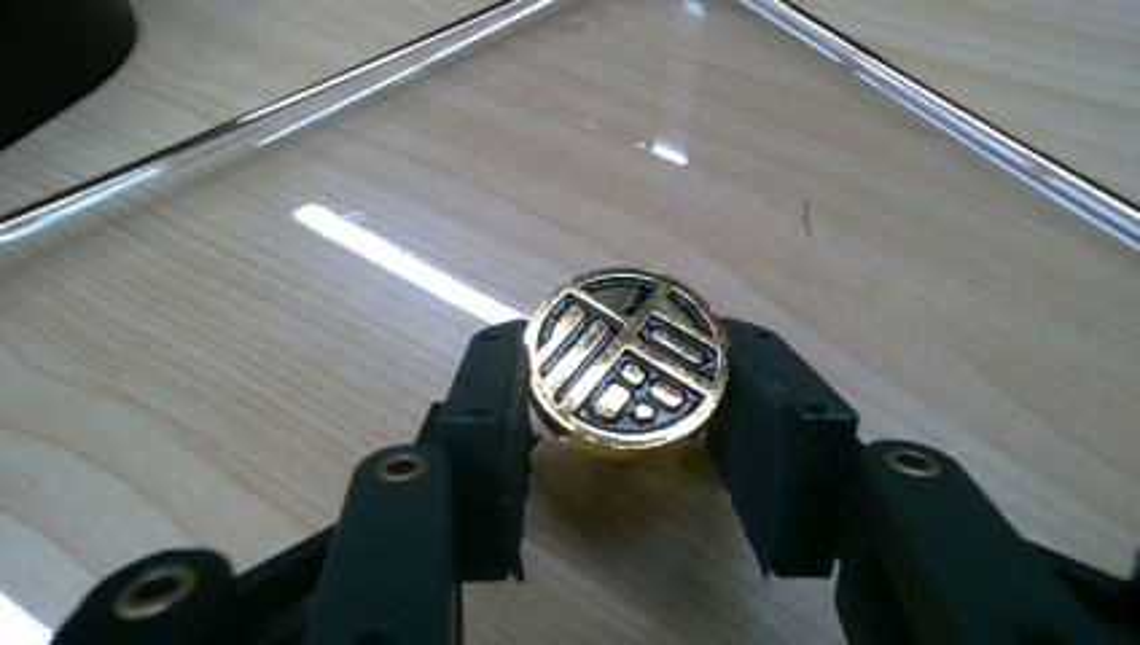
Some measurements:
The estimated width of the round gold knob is 0.027 m.
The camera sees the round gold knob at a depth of 0.084 m.
